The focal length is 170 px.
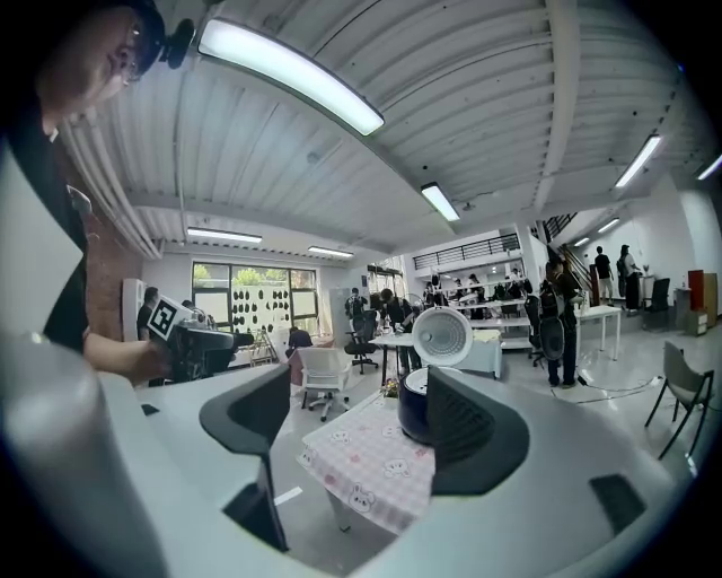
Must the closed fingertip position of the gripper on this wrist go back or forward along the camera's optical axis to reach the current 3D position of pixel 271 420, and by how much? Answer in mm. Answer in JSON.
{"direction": "back", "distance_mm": 43}

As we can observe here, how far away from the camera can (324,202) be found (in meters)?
2.44

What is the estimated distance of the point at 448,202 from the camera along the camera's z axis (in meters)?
1.99

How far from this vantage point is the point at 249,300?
373.8cm

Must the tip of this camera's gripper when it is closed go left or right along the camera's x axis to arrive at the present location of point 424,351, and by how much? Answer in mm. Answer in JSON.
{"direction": "right", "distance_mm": 302}

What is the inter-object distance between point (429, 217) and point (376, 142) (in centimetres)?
186.5

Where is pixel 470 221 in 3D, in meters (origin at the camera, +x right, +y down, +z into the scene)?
(2.385, -1.389, 3.177)

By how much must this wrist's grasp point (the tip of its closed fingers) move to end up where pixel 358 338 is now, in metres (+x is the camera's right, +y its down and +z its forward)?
(-0.048, 1.026, 3.315)

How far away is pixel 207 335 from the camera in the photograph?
22.2cm

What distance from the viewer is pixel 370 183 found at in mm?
2062

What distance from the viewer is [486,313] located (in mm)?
3207

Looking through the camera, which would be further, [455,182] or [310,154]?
[455,182]

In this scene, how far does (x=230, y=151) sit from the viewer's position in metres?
1.22

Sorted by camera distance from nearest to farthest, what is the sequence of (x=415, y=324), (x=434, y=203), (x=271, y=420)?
1. (x=271, y=420)
2. (x=415, y=324)
3. (x=434, y=203)

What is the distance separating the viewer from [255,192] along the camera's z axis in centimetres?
194.7

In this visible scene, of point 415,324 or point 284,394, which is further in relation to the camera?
point 415,324

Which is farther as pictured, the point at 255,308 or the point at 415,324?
the point at 255,308

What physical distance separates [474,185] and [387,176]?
1.39 metres

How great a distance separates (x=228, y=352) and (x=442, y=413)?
0.31 metres

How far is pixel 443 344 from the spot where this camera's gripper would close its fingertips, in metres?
0.72

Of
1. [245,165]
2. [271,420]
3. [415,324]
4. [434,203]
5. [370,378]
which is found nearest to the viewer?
[271,420]

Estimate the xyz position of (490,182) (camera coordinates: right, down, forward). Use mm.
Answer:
(1926, -1544, 1933)

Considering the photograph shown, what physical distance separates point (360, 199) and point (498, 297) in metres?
3.13

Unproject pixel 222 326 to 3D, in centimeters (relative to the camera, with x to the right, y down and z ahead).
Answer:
(-319.1, 94.6, 324.2)

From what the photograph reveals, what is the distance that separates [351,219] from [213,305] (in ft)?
11.86

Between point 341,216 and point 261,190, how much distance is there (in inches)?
53.96

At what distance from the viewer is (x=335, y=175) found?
1.88 meters
